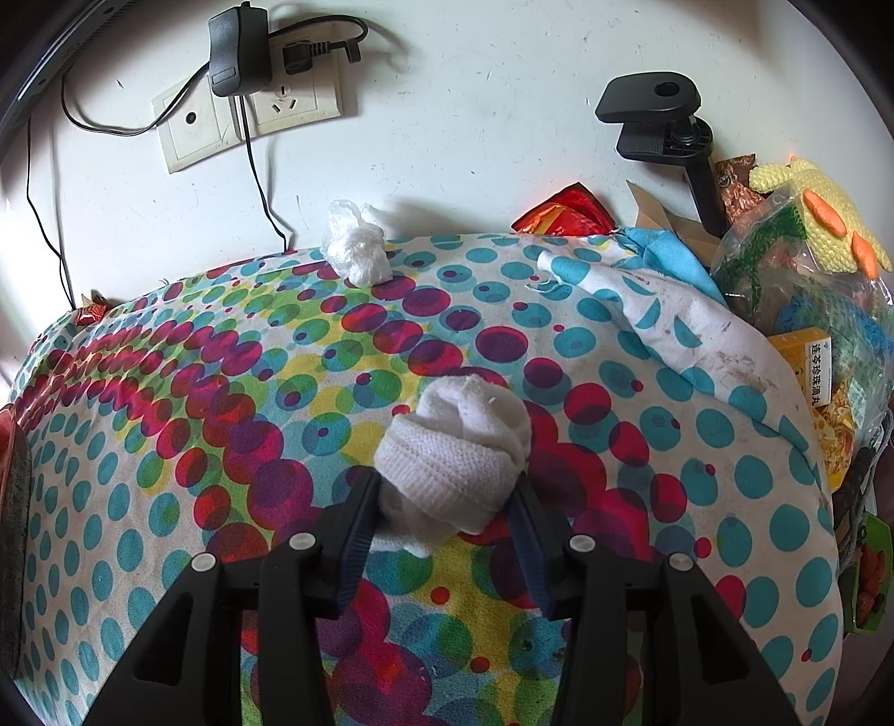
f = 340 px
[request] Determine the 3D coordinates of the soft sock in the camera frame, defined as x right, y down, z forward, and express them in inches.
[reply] (0.1, 0.9, 3.9)
